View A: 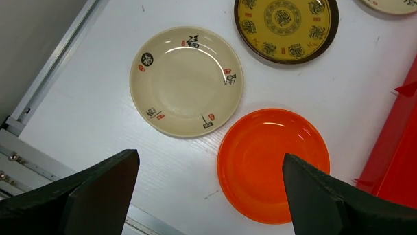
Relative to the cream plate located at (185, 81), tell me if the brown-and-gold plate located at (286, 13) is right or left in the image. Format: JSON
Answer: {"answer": "right"}
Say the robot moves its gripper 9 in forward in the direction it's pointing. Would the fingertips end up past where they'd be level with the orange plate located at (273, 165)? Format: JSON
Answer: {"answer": true}
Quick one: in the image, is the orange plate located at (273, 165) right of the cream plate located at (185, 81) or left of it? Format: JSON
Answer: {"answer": "right"}
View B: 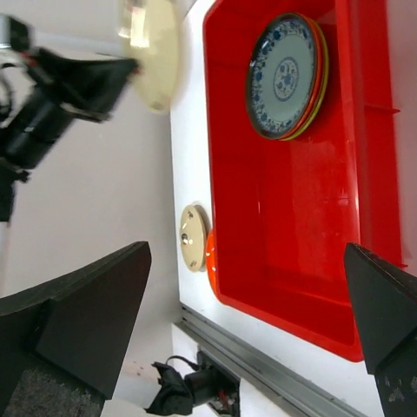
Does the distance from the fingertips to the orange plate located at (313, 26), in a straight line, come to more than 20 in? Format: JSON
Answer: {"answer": false}
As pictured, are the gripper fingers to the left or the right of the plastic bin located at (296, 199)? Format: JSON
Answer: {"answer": "left"}
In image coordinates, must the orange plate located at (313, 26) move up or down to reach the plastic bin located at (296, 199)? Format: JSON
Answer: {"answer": "down"}
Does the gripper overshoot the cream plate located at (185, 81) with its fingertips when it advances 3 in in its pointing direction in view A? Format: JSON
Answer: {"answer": false}
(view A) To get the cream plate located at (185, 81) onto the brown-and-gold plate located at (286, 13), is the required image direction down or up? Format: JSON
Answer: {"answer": "up"}
